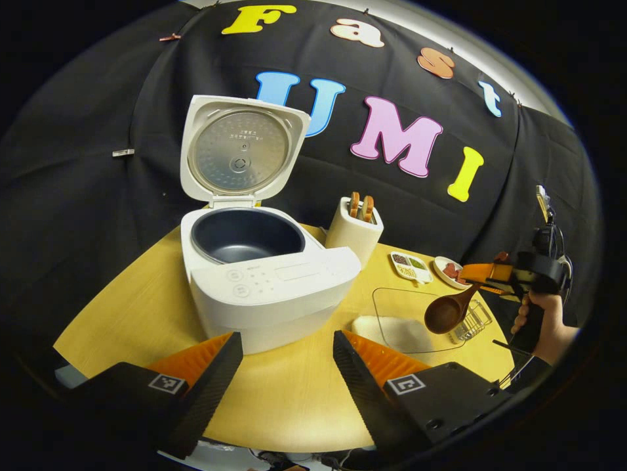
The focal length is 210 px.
[INFO] depth diff the spot at pixel (122, 275) - the open rice cooker near (258, 276): 104 millimetres
[INFO] 3D dist the spot at pixel (153, 277) to the spot at pixel (128, 260): 555 millimetres
[INFO] range to the spot at pixel (213, 194): 402 millimetres
[INFO] measured depth of the spot at pixel (360, 288): 543 millimetres
